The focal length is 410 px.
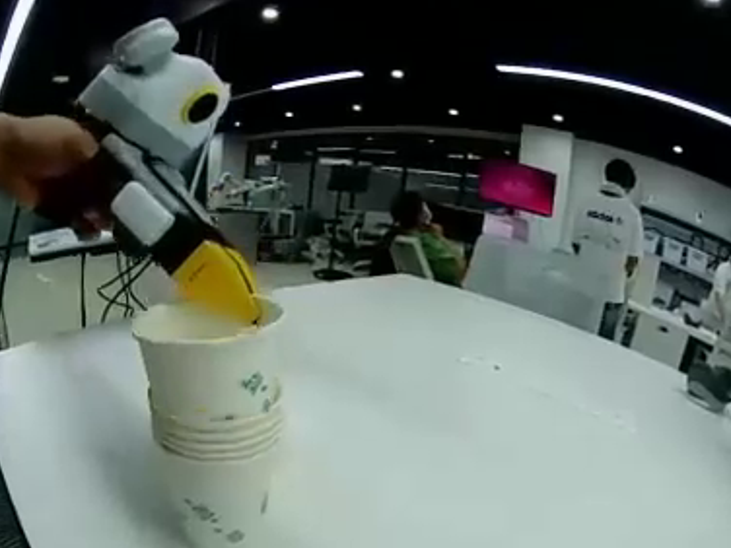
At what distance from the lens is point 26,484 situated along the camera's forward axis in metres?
0.198

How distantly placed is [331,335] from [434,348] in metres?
0.168

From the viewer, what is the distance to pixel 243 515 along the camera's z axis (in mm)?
183

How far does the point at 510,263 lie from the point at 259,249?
445.3 centimetres

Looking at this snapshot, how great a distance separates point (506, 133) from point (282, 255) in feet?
11.445

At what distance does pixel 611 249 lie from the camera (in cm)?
206.8

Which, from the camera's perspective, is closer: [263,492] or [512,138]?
[263,492]

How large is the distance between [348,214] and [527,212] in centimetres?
272.7

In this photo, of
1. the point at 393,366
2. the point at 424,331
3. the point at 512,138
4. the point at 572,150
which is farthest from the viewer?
the point at 512,138

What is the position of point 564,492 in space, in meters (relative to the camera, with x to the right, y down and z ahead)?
(0.193, 0.184, 0.307)

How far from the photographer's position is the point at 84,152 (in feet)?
0.626

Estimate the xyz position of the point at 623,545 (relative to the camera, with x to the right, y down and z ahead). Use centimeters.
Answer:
(23.0, 20.0, 23.7)

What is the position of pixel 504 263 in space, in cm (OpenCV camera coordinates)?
(42.8, -5.0, 122.4)

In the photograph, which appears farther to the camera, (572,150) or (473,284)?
(572,150)

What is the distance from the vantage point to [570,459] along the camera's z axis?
1.200 feet

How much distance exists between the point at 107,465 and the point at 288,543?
6.41 inches

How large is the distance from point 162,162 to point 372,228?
16.517 feet

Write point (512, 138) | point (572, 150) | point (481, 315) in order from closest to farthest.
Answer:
point (481, 315)
point (572, 150)
point (512, 138)

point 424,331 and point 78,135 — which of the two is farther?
point 424,331

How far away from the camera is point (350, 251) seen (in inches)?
207.03

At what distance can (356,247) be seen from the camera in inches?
206.47

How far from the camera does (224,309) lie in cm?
19.1

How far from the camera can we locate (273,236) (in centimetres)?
530.7
